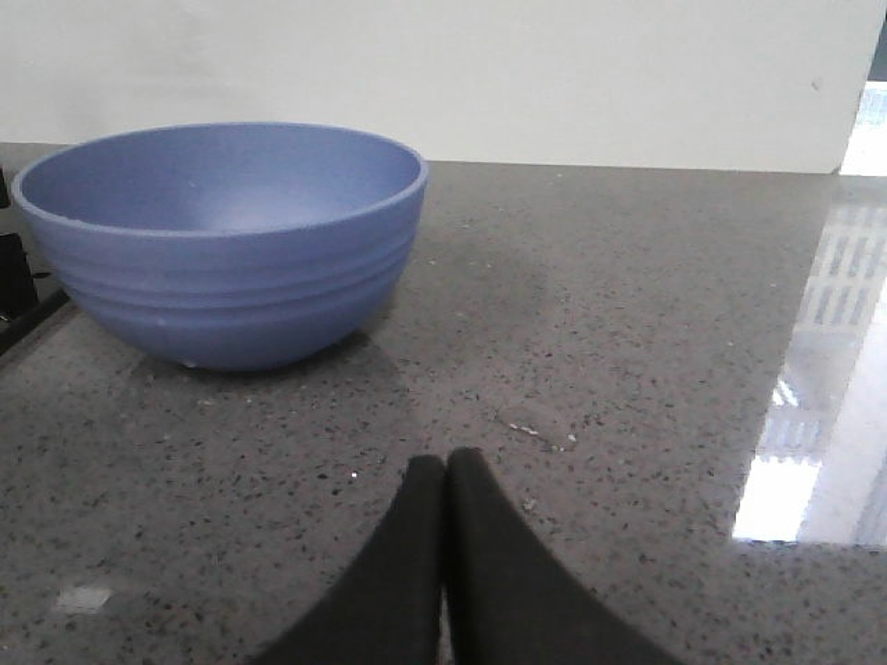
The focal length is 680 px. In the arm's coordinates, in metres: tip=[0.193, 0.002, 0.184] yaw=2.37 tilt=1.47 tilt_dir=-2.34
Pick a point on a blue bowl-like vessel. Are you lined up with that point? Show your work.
Blue bowl-like vessel: at (236, 245)
Going straight down, the gripper lands: below the picture
Gap right in the picture ≈ -0.062 m
Gap up in the picture ≈ 0.099 m
Picture right, in the arm's axes = (cos(yaw), sin(yaw)) = (cos(2.37), sin(2.37)) = (-0.717, 0.697)
Picture up, in the arm's axes = (-sin(yaw), cos(yaw)) = (-0.697, -0.717)
Move = gap right × picture right + gap up × picture up = -0.062 × (-0.717, 0.697) + 0.099 × (-0.697, -0.717) = (-0.025, -0.114) m
Goal = tip + move = (0.193, 0.002) + (-0.025, -0.114) = (0.168, -0.112) m
Distance to move = √((-0.025)² + (-0.114)²) = 0.117 m
Lined up (within 0.02 m)? 0.117 ≥ 0.02, so no
